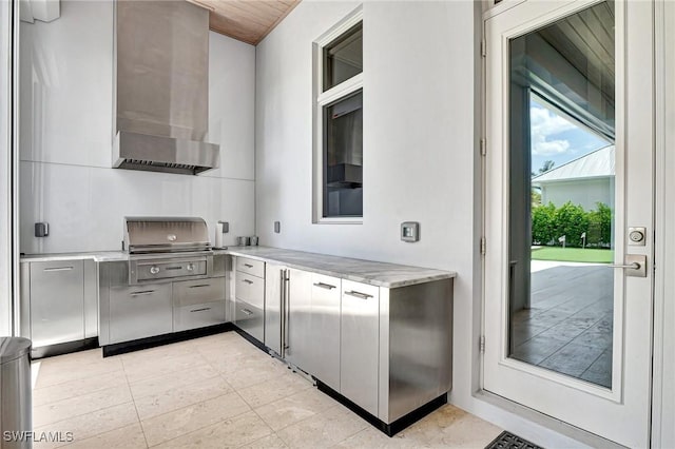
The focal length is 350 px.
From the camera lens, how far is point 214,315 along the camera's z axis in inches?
142

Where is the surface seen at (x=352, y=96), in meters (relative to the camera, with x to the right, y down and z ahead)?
(0.14, -1.19, 3.21)

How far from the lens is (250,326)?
329cm

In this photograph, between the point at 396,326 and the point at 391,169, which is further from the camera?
the point at 391,169

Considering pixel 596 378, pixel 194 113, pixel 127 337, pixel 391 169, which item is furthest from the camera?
pixel 194 113

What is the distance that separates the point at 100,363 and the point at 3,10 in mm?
2792

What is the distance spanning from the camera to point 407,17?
8.07ft

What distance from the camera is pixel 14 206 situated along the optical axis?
2746 mm

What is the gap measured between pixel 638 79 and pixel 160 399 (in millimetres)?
3188

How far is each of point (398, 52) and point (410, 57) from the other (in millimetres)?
152

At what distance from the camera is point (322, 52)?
3570 millimetres

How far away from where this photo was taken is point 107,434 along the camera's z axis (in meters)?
1.90

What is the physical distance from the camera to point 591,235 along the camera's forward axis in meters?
1.76

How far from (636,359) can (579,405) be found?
0.37m

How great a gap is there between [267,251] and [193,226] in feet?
2.87

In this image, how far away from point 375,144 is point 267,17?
241 cm

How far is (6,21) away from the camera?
258 cm

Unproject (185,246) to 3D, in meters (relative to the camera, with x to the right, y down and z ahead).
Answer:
(-1.58, 0.22, 3.58)

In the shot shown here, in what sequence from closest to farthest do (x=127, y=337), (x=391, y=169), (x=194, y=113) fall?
(x=391, y=169) < (x=127, y=337) < (x=194, y=113)

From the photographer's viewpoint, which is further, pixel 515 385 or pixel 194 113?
pixel 194 113

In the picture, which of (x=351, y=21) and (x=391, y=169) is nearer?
(x=391, y=169)

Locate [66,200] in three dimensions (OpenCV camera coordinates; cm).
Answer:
(-262, -23, 335)

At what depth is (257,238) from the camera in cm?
448
